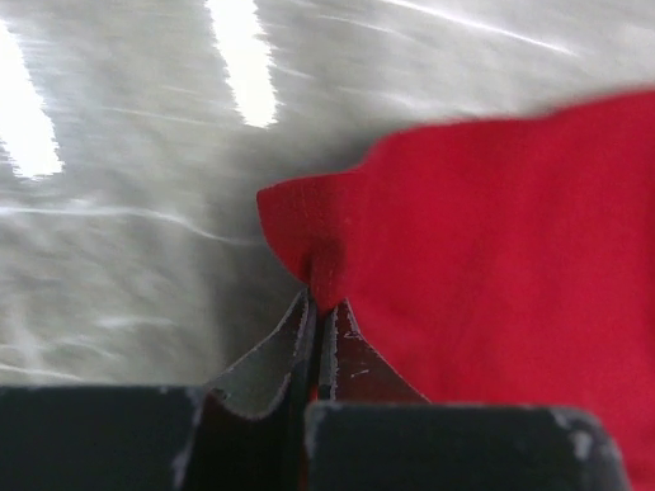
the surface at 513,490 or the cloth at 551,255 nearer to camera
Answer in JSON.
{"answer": "surface at 513,490"}
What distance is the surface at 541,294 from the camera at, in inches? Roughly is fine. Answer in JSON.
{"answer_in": 10}
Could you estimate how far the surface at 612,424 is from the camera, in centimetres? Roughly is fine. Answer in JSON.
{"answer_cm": 28}
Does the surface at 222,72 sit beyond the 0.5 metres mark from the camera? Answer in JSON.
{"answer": false}
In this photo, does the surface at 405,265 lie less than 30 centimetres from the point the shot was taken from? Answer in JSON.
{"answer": true}
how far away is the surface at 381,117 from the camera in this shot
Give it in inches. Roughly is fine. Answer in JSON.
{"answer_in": 8}
